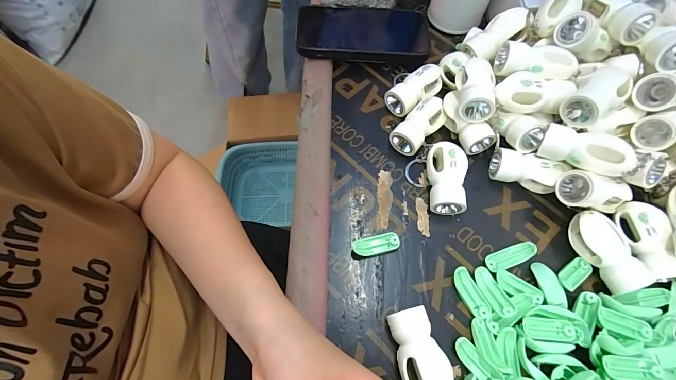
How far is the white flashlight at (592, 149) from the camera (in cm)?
27.3
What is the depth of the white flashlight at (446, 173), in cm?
29.9
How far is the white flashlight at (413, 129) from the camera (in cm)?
32.0
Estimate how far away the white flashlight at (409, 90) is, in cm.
34.1
